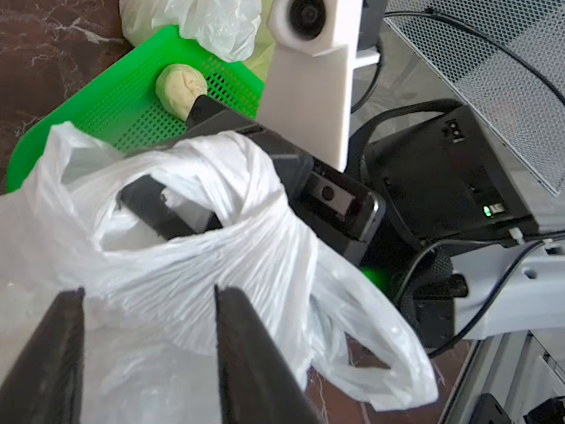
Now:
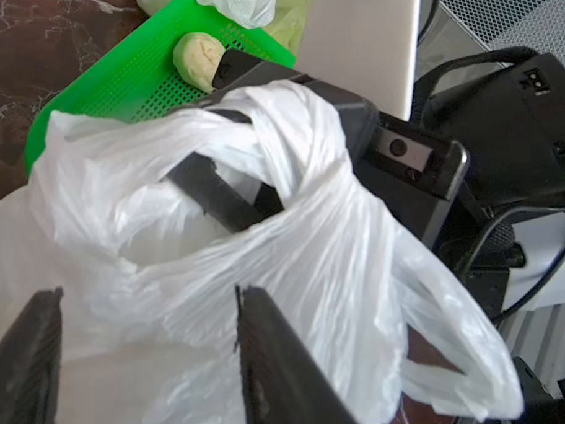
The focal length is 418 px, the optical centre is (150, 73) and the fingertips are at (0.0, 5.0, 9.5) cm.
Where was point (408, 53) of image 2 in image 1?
[342, 113]
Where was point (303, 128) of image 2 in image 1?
[241, 172]
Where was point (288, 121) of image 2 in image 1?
[227, 167]
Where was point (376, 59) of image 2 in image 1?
[316, 116]
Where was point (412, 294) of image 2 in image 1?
[343, 302]
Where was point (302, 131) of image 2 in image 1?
[240, 174]
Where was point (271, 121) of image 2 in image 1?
[212, 166]
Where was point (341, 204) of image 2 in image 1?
[277, 225]
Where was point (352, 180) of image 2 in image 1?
[286, 209]
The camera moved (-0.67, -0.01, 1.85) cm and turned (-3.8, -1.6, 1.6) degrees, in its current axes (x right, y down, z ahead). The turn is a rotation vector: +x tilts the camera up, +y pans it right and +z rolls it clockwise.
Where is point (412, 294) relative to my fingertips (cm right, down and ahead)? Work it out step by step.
Same point in image 1: (343, 302)
Lens distortion: small
Without the rotation = (343, 302) rotated by (3.8, 1.6, -1.6) degrees = (357, 264)
Shift in x = 357 - 412 = -55 px
Pixels from centre = 357 - 150 = 207 px
Depth = (focal length · move right - pixels from centre · move ahead) / shift = (418 · (-0.67) - 207 · 1.85) / (-55) = (-280.06 - 382.95) / (-55) = -663.01 / (-55) = 12.1 cm
Right of the camera ≈ 7.6 cm
Down from the camera ≈ 6.0 cm
From the fingertips = (right, down, depth) - fingertips = (7.6, 6.0, 12.1) - (0.0, 5.0, 9.5) = (7.6, 1.0, 2.6) cm
Between the fingers? no
